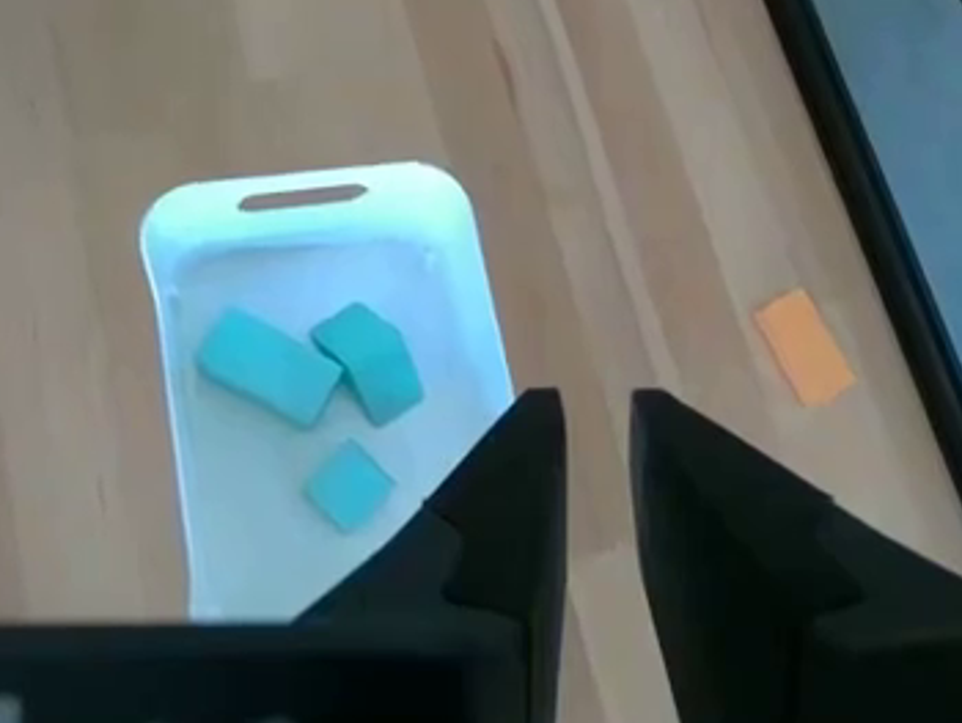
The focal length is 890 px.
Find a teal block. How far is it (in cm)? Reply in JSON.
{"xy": [350, 487], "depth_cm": 39.7}
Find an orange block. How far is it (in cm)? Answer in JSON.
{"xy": [790, 323], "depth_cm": 51.6}
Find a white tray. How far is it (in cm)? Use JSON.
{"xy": [276, 248], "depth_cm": 44.4}
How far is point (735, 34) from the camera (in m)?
0.579
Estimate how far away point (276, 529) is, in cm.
40.8
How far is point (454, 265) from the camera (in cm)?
43.3
